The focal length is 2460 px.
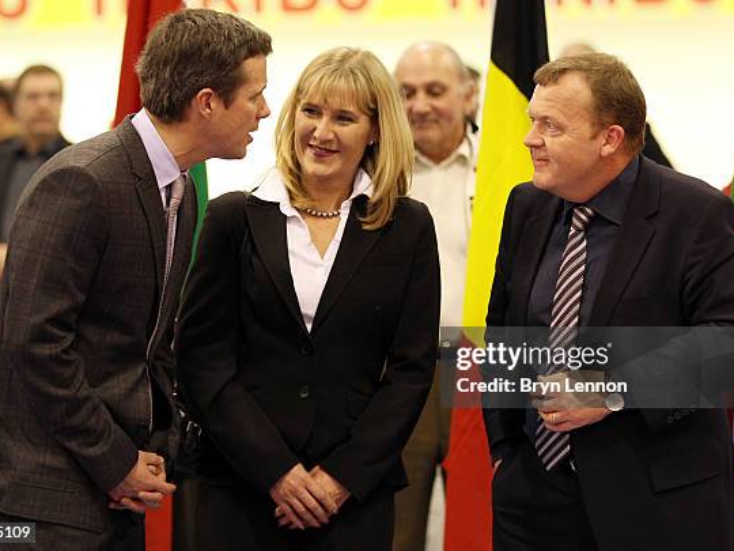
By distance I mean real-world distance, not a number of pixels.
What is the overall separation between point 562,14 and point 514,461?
5650 mm

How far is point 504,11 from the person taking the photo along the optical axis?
22.9 feet

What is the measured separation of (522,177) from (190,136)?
2232 mm

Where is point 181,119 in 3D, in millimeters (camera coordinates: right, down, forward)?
(-350, -295, 4644)

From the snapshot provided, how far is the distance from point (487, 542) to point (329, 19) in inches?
177

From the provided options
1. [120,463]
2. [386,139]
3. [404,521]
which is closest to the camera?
[120,463]

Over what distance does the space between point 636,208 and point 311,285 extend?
0.71 m

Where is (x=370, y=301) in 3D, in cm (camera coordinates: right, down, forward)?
(1, 5, 511)

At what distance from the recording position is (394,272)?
204 inches

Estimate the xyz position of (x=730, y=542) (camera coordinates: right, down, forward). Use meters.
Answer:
(0.70, 0.51, 4.73)

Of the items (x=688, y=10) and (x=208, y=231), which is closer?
(x=208, y=231)

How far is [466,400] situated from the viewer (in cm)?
685

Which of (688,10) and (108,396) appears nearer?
(108,396)

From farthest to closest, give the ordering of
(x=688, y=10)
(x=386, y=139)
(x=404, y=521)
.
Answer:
(x=688, y=10)
(x=404, y=521)
(x=386, y=139)

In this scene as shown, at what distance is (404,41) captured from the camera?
1099 cm

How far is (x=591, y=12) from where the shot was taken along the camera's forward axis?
34.5 feet

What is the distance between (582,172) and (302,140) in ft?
2.18

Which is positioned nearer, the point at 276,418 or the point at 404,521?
the point at 276,418

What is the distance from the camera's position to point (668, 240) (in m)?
4.74

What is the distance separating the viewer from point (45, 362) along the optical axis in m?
4.24

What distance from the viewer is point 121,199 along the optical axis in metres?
4.38

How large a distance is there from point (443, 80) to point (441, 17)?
294 centimetres

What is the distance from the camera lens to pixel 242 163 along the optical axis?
10843mm
